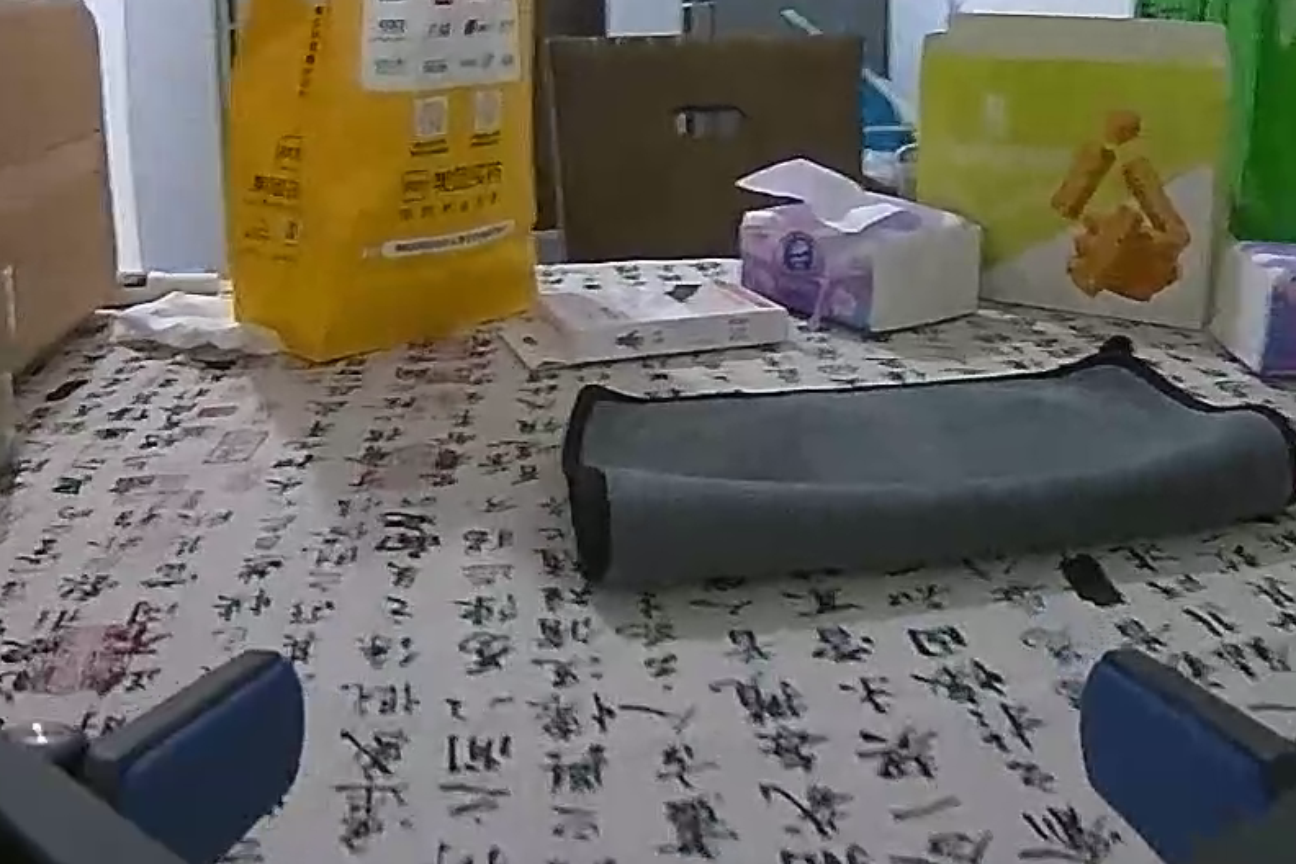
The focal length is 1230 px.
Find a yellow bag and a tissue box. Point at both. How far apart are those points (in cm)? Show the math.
Yellow bag: at (378, 85), depth ≈ 65.8 cm
Tissue box: at (851, 256), depth ≈ 72.3 cm
Difference across the image ≈ 28.6 cm
Depth difference = 72.3 − 65.8 = 6.5 cm
Straight-line distance = √(difference across the image² + depth difference²) = √(28.6² + 6.5²) = 29.3 cm
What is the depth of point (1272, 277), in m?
0.614
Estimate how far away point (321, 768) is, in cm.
31.1
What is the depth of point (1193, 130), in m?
0.707
